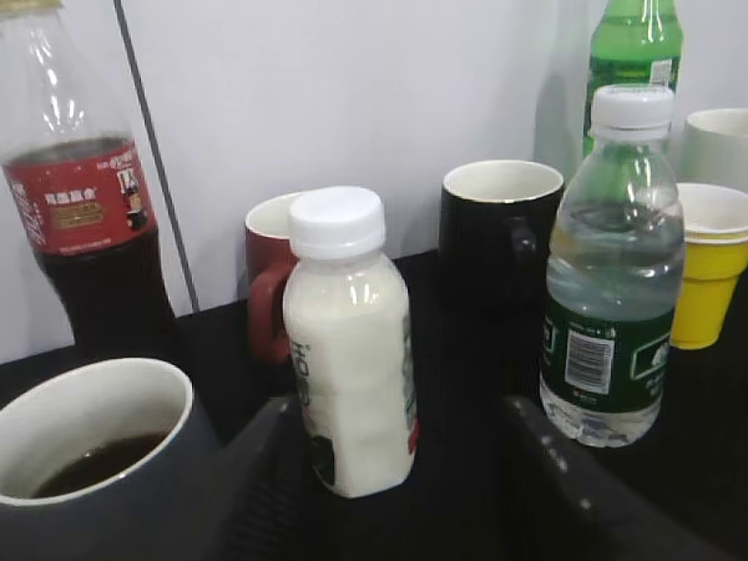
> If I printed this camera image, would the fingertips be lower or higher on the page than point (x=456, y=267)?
lower
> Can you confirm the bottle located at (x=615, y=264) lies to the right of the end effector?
yes
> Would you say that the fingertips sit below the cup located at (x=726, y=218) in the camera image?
yes
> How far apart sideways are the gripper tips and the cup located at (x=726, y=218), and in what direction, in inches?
right by 7.7 in
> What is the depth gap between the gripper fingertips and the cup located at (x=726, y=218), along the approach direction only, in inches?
9.8 in
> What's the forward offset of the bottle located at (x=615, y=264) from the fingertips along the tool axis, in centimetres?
15.2 cm
